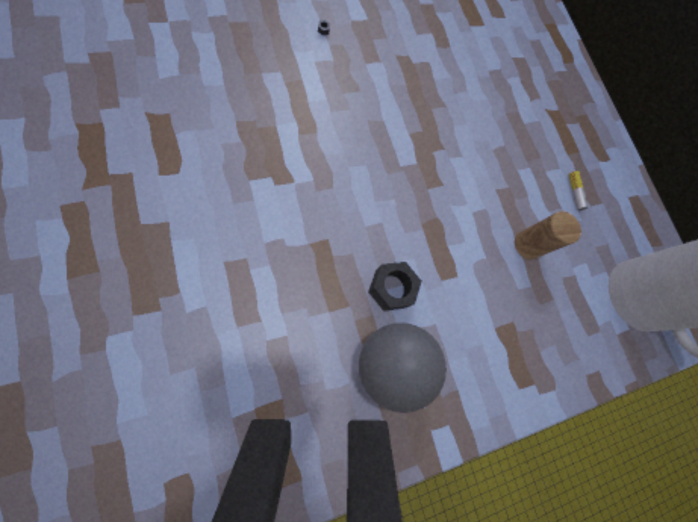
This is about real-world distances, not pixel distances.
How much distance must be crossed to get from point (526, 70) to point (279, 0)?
30.0 cm

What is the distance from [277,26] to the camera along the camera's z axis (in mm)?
373

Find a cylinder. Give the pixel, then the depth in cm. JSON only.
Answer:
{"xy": [548, 235], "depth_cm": 31.1}

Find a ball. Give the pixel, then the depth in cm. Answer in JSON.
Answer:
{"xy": [401, 368], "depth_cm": 23.1}

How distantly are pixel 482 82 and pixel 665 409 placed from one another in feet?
4.73

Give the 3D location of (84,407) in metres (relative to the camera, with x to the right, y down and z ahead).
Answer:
(-0.190, 0.106, 0.243)

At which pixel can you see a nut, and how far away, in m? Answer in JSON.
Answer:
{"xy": [403, 277], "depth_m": 0.309}

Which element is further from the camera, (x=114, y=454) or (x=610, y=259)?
(x=610, y=259)

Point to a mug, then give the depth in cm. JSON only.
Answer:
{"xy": [680, 291], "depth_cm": 29.8}

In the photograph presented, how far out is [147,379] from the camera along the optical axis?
10.08 inches

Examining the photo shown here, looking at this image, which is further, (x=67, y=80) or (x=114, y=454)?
(x=67, y=80)

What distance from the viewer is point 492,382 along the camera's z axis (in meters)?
0.31

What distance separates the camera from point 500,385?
12.18 inches

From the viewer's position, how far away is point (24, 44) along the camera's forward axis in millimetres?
312

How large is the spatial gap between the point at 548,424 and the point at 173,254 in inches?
14.26

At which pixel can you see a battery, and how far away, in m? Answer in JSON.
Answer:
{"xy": [577, 191], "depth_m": 0.381}

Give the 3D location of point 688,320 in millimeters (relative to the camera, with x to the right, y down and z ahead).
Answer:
(302, 53, 305)

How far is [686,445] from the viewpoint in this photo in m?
1.17

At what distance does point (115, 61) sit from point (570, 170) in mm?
481

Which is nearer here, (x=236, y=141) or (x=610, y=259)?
(x=236, y=141)

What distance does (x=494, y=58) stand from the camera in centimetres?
42.5

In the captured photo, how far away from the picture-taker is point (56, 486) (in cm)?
22.7
